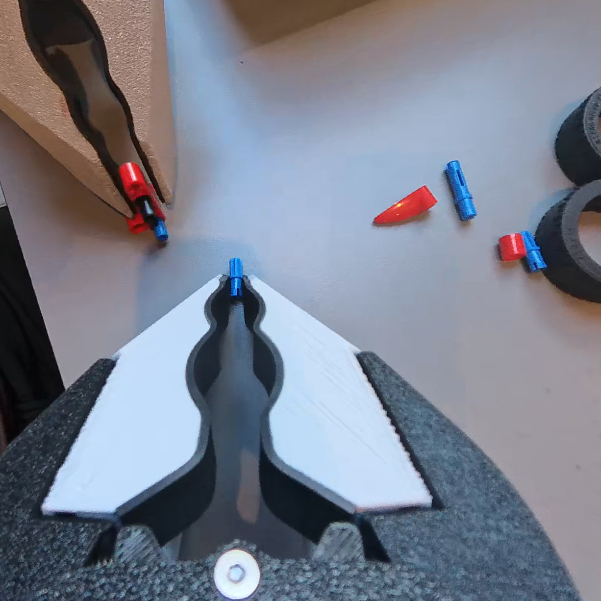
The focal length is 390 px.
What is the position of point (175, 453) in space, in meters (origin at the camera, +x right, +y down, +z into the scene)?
(-0.023, 0.028, 0.068)

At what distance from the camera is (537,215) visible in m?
0.17

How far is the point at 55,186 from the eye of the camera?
15.9 cm

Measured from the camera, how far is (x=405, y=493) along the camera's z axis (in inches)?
2.67

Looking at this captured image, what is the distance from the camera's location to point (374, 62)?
0.607ft

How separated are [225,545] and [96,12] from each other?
17.3cm

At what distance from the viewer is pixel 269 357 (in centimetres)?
10.1

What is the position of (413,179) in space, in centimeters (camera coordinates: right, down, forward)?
(4.3, -4.8, 17.0)

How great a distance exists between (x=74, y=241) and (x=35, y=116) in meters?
0.05

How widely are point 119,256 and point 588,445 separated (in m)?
0.18

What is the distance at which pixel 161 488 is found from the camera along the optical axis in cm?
6.1

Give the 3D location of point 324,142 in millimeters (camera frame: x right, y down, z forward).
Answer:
(8, -65, 173)

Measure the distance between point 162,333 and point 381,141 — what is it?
4.92 inches

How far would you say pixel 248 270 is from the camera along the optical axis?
0.15 metres

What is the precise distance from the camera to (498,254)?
0.16 metres

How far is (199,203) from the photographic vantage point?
0.16 metres
